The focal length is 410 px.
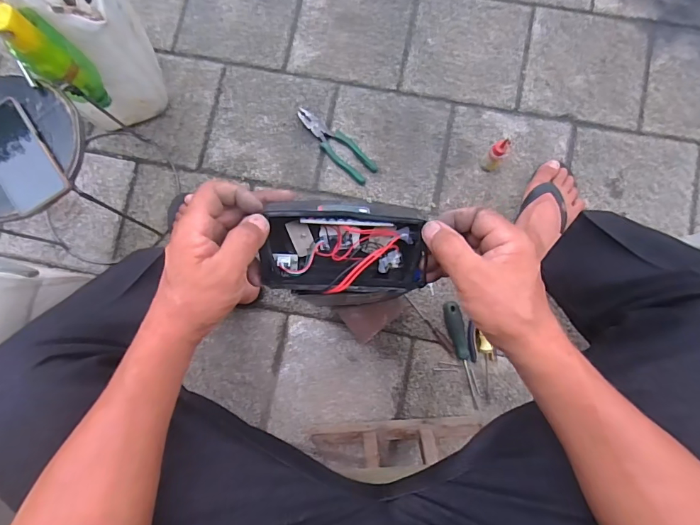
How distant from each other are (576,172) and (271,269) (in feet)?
2.364

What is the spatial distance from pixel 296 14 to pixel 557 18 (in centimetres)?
55.1

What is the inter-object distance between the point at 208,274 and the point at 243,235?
1.66 inches

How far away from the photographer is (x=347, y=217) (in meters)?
0.381

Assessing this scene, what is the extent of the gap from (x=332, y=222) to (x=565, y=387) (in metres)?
0.235

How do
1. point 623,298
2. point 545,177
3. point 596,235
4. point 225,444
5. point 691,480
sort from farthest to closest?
point 545,177, point 596,235, point 623,298, point 225,444, point 691,480

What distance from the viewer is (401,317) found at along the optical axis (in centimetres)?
81.0

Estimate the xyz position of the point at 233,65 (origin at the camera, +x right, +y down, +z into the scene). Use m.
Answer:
(-0.250, -0.421, 0.871)

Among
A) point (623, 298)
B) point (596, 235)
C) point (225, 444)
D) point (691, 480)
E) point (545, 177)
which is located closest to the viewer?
point (691, 480)

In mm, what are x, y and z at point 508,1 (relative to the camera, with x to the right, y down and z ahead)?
(333, -549, 872)

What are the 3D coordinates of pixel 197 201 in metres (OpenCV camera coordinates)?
(-0.130, -0.052, 0.345)

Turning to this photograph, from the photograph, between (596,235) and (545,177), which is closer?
(596,235)

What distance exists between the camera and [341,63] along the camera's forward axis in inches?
34.21

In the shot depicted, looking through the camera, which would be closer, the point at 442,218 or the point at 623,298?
the point at 442,218

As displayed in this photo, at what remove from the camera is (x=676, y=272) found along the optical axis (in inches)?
16.19

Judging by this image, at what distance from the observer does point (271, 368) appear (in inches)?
31.55

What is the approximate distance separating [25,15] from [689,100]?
1.159 m

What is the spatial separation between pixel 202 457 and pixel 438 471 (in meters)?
0.246

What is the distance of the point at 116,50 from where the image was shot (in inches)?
26.01

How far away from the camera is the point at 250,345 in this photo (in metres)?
0.804

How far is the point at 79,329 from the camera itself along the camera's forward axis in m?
0.398

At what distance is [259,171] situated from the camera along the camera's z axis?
0.852 m
